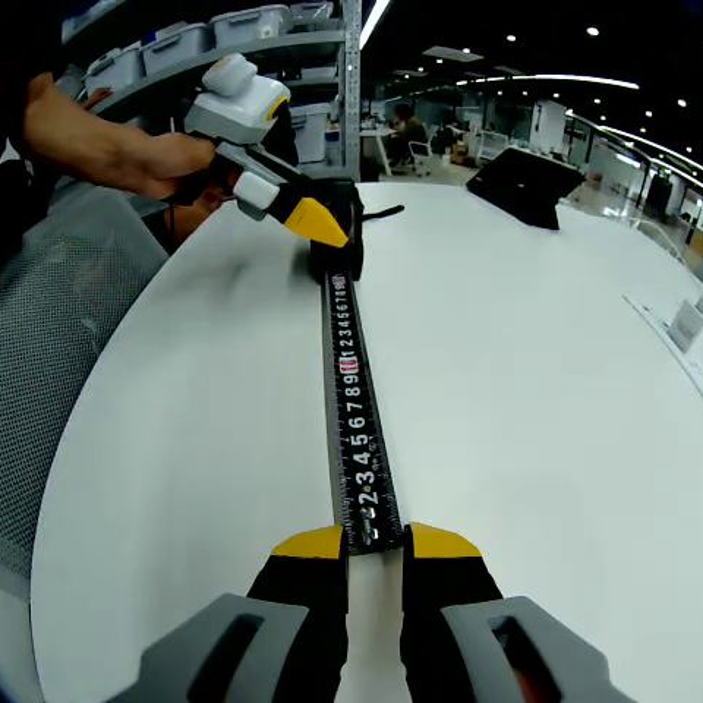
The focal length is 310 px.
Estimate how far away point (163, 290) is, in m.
0.269
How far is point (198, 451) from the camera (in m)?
0.149
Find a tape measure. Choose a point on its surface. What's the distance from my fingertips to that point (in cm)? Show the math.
Where the fingertips would meet: at (387, 515), depth: about 12.5 cm
Tape measure: at (368, 516), depth: about 11.3 cm
Ahead = object depth - fingertip depth = 11.3 - 12.5 = -1.2 cm
Right of the fingertips: about -0.8 cm
Down from the fingertips: about -0.6 cm
Total distance = sqrt(ahead^2 + right^2 + down^2) = sqrt((-1.2)^2 + (-0.8)^2 + (-0.6)^2) = 1.6 cm
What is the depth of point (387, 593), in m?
0.107
